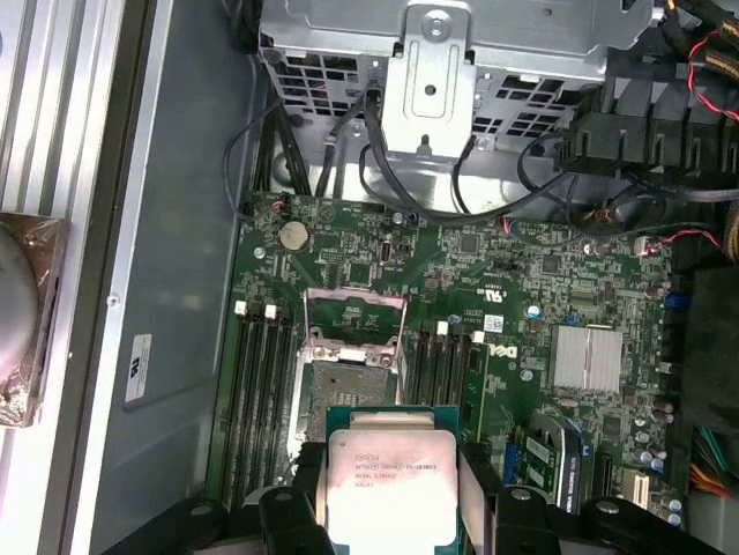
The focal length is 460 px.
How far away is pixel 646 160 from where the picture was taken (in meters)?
0.250

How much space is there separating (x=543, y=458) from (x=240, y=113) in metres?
0.285

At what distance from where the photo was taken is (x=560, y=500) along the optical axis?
0.241 meters

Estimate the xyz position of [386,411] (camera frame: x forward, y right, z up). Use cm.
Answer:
(15.9, 0.7, -4.5)

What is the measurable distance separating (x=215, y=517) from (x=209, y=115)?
215mm

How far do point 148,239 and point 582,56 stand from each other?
0.793ft

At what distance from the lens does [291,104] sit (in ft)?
1.066

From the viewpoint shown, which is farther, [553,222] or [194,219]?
[553,222]

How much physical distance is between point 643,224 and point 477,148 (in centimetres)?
12.8

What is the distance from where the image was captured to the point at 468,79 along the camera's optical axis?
0.247 meters

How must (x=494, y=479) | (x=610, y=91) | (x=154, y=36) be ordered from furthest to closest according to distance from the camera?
(x=610, y=91), (x=154, y=36), (x=494, y=479)

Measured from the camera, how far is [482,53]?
250 millimetres

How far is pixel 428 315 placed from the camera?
12.56 inches

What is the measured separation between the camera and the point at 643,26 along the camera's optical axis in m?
0.196

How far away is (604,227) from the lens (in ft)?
1.037

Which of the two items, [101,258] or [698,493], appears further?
[698,493]

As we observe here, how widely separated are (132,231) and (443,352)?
0.682 ft

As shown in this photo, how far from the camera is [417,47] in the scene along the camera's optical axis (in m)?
0.248

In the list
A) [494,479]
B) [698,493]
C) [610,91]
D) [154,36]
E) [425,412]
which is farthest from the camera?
[698,493]

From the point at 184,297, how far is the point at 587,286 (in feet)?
0.862

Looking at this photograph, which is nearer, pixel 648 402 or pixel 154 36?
pixel 154 36

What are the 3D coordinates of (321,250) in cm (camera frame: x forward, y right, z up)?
(32.4, -3.2, 2.3)

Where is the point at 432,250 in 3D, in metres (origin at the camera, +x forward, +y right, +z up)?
(0.322, 0.046, 0.023)
